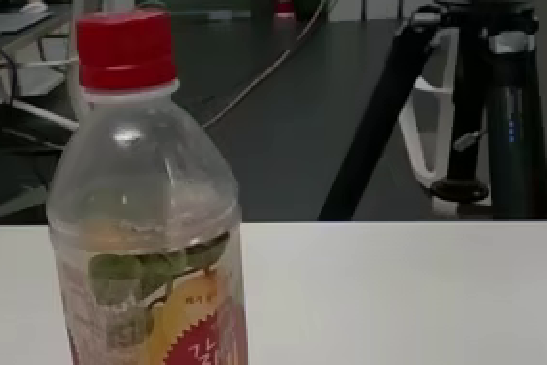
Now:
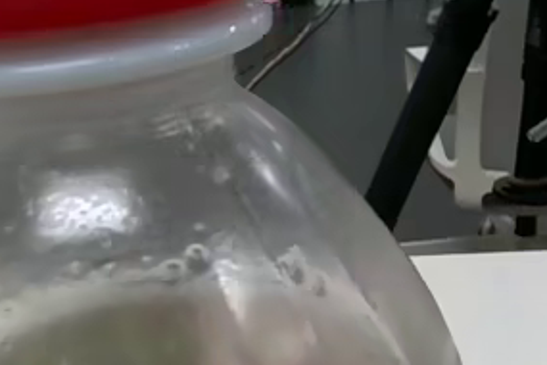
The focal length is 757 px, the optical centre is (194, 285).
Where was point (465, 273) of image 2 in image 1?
[368, 234]
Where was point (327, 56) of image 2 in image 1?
[335, 71]
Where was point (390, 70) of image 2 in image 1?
hidden
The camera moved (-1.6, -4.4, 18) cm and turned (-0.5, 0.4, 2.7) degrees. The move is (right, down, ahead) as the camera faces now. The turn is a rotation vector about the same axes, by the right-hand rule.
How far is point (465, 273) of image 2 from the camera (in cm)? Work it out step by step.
Match in image 1: (368, 234)
Lens distortion: small
With the camera's turn undone = (368, 234) rotated by (0.5, -0.4, -2.7) degrees = (360, 219)
Parallax in x = 360 - 465 = -105 px
Pixels from centre = 360 - 194 = 166 px
Depth = (focal length * move right - pixels from centre * move ahead) / parallax = (757 * (-1.6) - 166 * 18) / (-105) = (-1211.2 - 2988) / (-105) = -4199.2 / (-105) = 40.0 cm
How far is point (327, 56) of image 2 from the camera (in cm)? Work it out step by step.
Match in image 1: (335, 71)
Lens distortion: small
With the camera's turn undone = (335, 71) rotated by (0.5, -0.4, -2.7) degrees = (319, 58)
Parallax in x = 319 - 327 = -8 px, too small to triangulate
Depth by eye ~ 451.6 cm
